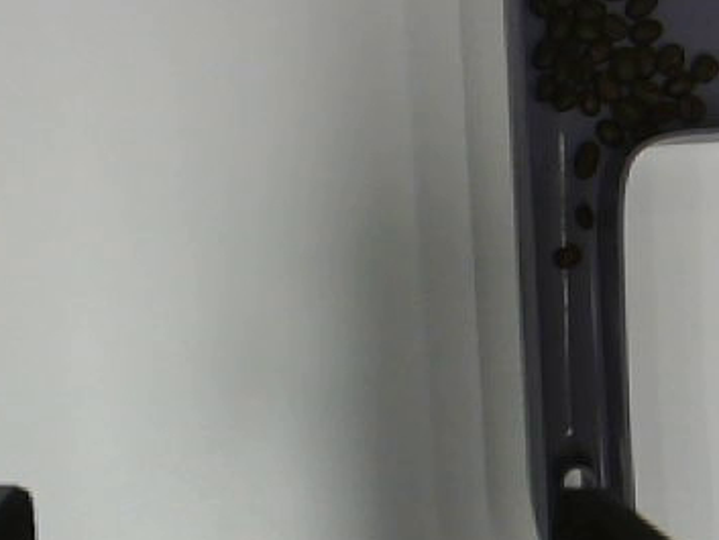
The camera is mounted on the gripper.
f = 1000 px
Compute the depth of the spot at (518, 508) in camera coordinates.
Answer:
348 millimetres
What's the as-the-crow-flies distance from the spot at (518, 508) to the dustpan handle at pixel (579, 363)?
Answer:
54 millimetres
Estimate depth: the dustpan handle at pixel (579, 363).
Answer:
348 millimetres
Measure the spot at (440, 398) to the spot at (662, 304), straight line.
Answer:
81 millimetres
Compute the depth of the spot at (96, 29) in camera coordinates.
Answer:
342 millimetres
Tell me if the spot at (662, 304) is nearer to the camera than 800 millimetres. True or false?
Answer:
True
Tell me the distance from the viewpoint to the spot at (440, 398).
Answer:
347 millimetres
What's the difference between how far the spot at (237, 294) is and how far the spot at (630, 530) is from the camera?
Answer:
233 millimetres
